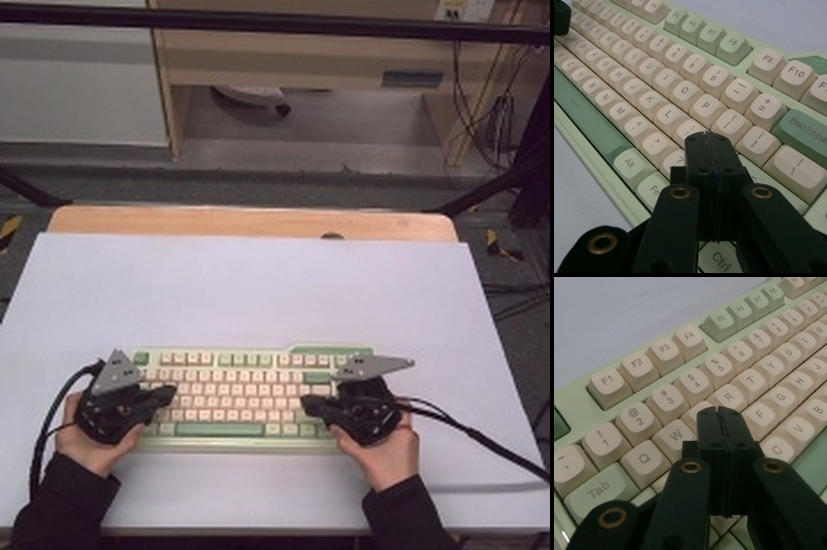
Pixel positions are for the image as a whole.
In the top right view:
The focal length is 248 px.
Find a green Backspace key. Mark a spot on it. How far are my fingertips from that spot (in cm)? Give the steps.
Where the fingertips would meet: pixel (703, 150), depth ≈ 11.2 cm
Green Backspace key: pixel (813, 136), depth ≈ 12.2 cm
Ahead = object depth − fingertip depth = 12.2 − 11.2 = 1.0 cm
Right of the fingertips ≈ 5.6 cm
Down from the fingertips ≈ -0.6 cm
Straight-line distance = √(ahead² + right² + down²) = √(1.0² + 5.6² + (-0.6)²) = 5.7 cm
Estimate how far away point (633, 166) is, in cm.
14.0
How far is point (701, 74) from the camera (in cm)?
16.2
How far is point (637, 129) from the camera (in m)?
0.152
